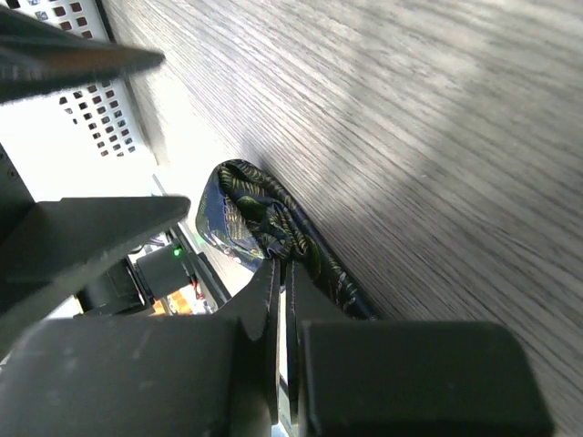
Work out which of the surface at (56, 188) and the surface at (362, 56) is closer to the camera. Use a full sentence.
Of the surface at (56, 188) and the surface at (362, 56), the one in front from the camera's view is the surface at (362, 56).
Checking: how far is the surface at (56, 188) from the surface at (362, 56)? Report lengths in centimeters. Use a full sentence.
distance from the surface at (56, 188) to the surface at (362, 56) is roughly 40.7 centimetres
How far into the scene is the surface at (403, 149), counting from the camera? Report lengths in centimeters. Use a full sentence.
The surface at (403, 149) appears at a camera distance of 8.2 centimetres.
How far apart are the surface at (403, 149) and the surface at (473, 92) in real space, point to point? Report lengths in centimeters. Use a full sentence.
Measured in 3D, the distance from the surface at (403, 149) to the surface at (473, 92) is 2.2 centimetres.
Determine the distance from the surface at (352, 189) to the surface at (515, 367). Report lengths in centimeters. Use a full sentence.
The segment joining the surface at (352, 189) and the surface at (515, 367) has a length of 7.8 centimetres.
